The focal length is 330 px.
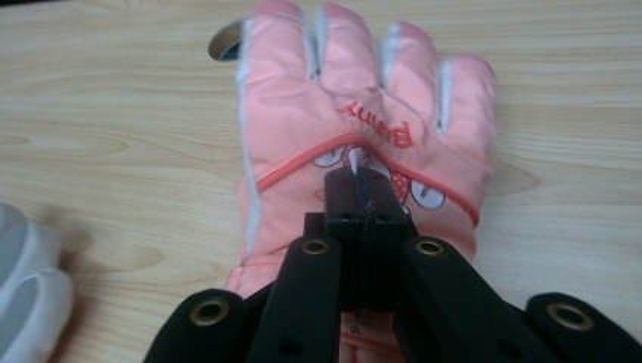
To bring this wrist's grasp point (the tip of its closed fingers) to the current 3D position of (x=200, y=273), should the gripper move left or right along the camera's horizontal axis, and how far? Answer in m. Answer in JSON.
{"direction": "left", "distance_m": 0.064}

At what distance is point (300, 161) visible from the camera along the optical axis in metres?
0.115

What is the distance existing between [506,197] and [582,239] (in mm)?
29

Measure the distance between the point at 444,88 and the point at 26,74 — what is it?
366mm

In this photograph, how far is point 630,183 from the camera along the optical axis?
0.128 meters

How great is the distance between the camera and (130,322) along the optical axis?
148mm

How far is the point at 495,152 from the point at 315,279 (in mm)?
122

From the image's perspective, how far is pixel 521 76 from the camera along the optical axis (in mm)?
166

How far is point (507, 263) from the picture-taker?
123 millimetres

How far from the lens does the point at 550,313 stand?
5.5cm

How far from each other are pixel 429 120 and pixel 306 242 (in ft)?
0.259

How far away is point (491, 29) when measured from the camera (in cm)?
18.8

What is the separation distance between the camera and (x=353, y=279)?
79 millimetres

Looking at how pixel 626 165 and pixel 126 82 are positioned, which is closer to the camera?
pixel 626 165

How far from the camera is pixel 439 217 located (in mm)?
106

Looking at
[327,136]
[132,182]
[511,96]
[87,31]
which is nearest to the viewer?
[327,136]

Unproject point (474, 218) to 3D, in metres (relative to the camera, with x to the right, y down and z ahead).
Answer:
(0.052, 0.013, 0.111)

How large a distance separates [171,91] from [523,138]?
0.717 ft

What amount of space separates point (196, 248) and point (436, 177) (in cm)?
11.6

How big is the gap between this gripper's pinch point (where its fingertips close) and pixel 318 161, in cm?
1.7

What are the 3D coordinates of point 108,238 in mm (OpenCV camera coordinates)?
(-115, 31, 177)

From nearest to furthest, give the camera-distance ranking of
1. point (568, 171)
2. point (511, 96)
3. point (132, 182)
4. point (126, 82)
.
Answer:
point (568, 171) → point (511, 96) → point (132, 182) → point (126, 82)

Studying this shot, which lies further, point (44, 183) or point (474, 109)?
point (44, 183)

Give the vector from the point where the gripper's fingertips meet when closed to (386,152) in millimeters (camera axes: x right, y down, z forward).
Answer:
(15, -17, 5)

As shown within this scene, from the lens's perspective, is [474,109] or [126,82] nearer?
[474,109]

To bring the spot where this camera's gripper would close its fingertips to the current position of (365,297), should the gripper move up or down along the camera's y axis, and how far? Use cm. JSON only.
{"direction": "down", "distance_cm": 2.1}

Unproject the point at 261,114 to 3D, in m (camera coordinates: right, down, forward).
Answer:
(-0.022, -0.025, 0.125)
